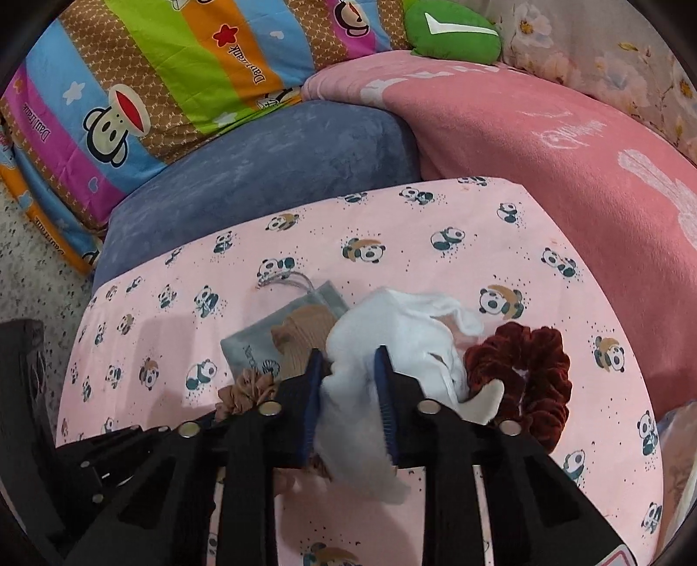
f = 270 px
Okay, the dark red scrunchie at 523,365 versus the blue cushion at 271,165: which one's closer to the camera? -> The dark red scrunchie, I think.
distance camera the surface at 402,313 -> It's 119 mm away.
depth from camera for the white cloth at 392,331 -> The white cloth at 392,331 sits about 113 mm away.
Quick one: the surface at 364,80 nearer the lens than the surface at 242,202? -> no
